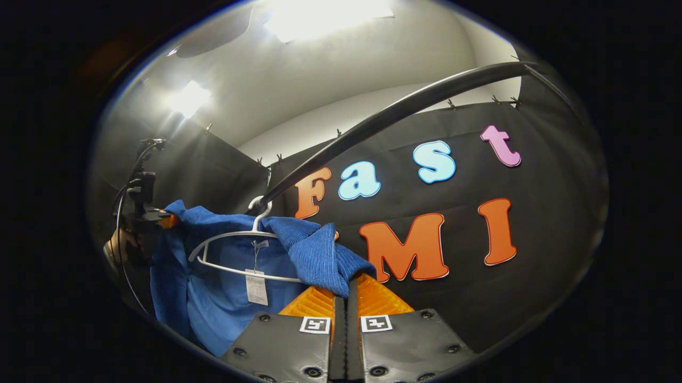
What depth does the camera see point (334,282) at? Use a full sentence.
=> The z-distance from the camera to point (334,282) is 9.9 cm.
How far would I have to move to get from point (453,148) to point (334,282) in a straight line? Use a full sentence.
=> Between point (453,148) and point (334,282), the distance is 96.9 cm.
between point (412,174) and point (262,130) which is further from camera
Use a full sentence.
=> Between point (412,174) and point (262,130), the greater distance from the camera belongs to point (262,130).
